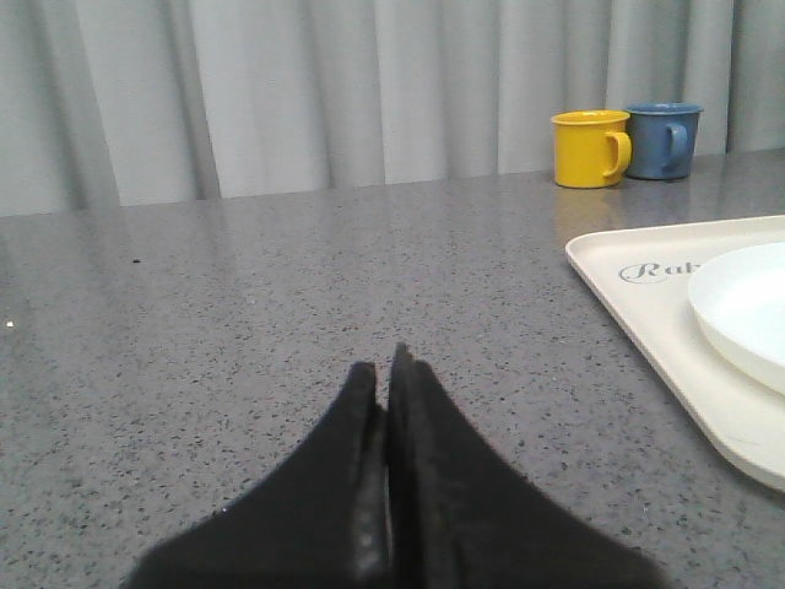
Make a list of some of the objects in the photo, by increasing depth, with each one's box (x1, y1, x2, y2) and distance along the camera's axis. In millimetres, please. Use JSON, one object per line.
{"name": "white plate", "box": [688, 242, 785, 394], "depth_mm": 342}
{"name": "blue mug", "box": [626, 103, 703, 179], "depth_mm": 598}
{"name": "yellow mug", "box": [551, 110, 632, 188], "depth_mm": 598}

